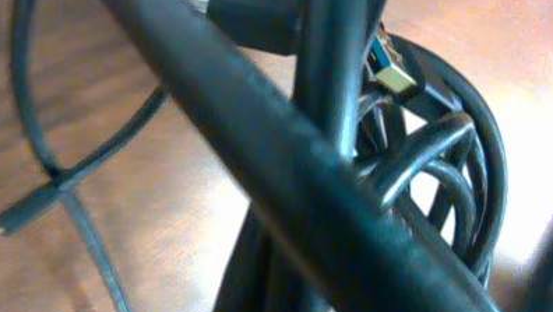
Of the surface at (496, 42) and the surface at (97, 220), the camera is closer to the surface at (97, 220).
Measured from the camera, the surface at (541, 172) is 45.2 centimeters away.
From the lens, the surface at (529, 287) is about 41.4 centimeters away.
